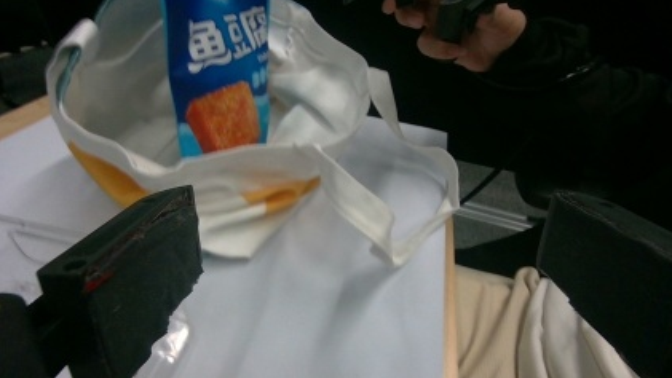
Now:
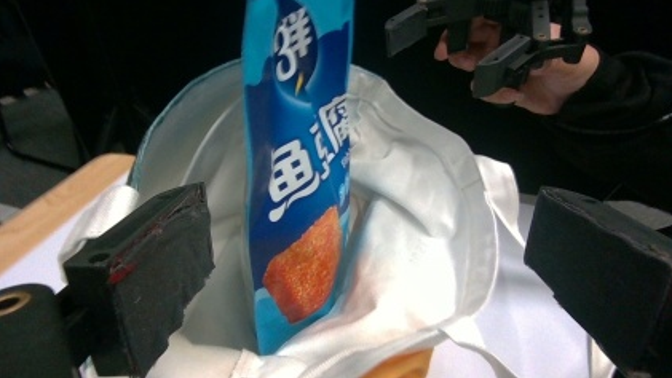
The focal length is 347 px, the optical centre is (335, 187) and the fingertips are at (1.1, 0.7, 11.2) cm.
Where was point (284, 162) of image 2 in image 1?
[202, 35]
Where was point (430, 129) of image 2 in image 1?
[341, 52]
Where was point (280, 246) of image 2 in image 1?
[197, 92]
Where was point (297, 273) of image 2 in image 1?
[215, 123]
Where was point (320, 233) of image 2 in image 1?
[233, 97]
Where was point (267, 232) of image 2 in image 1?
[186, 78]
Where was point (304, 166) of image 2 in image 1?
[218, 42]
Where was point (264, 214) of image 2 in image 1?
[183, 64]
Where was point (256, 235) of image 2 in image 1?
[175, 76]
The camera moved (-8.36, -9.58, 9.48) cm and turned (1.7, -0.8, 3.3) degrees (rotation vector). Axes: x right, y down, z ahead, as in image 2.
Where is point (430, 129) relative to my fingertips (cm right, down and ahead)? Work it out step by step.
In image 1: (341, 52)
Lens distortion: small
With the camera's turn undone = (341, 52) rotated by (-1.7, 0.8, -3.3) degrees = (338, 63)
Shift in x = 338 - 430 = -92 px
Pixels from centre = 338 - 335 = 3 px
Depth = (focal length × move right - pixels from centre × move ahead) / shift = (347 × (-8.36) - 3 × 9.48) / (-92) = (-2900.92 - 28.44) / (-92) = -2929.36 / (-92) = 31.8 cm
Right of the camera = (x - centre x) × depth / focal length = (430 - 335) × 31.8 / 347 = 8.7 cm
Down from the camera = (y - centre y) × depth / focal length = (129 - 187) × 31.8 / 347 = -5.3 cm
From the fingertips = (right, down, depth) - fingertips = (8.7, -5.3, 31.8) - (1.1, 0.7, 11.2) = (7.6, -6.0, 20.6) cm
Is that point where the fingertips would close? no
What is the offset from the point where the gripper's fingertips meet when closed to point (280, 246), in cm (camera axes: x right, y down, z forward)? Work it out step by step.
In image 1: (197, 92)
Lens distortion: small
With the camera's turn undone = (197, 92) rotated by (-1.7, 0.8, -3.3) degrees = (199, 111)
Shift in y = 111 - 246 = -135 px
Pixels from centre = 111 - 187 = -76 px
Depth = (focal length × move down - pixels from centre × move ahead) / shift = (347 × (-9.58) - (-76) × 9.48) / (-135) = (-3324.26 - (-720.48)) / (-135) = -2603.78 / (-135) = 19.3 cm
Right of the camera = (x - centre x) × depth / focal length = (280 - 335) × 19.3 / 347 = -3.1 cm
Down from the camera = (y - centre y) × depth / focal length = (246 - 187) × 19.3 / 347 = 3.3 cm
From the fingertips = (right, down, depth) - fingertips = (-3.1, 3.3, 19.3) - (1.1, 0.7, 11.2) = (-4.2, 2.6, 8.1) cm
Is that point where the fingertips would close? no
